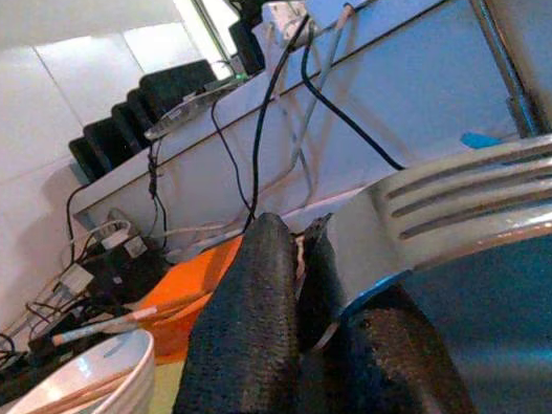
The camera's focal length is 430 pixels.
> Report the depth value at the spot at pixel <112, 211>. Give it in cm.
88.9 cm
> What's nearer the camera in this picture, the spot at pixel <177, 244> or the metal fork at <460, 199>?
the metal fork at <460, 199>
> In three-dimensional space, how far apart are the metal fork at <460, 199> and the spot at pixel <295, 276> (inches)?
1.2 in
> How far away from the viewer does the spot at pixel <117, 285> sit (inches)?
30.3 in
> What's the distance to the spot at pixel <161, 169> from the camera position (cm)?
72.5 cm
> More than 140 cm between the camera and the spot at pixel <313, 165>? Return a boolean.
false
